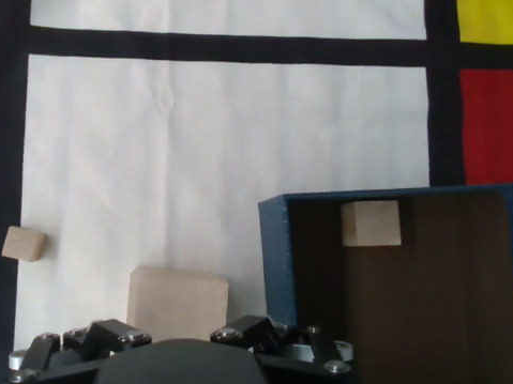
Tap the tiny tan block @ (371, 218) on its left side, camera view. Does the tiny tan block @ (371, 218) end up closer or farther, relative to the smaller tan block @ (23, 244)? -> Farther
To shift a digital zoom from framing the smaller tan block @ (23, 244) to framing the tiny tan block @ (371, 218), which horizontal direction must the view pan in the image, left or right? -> Right
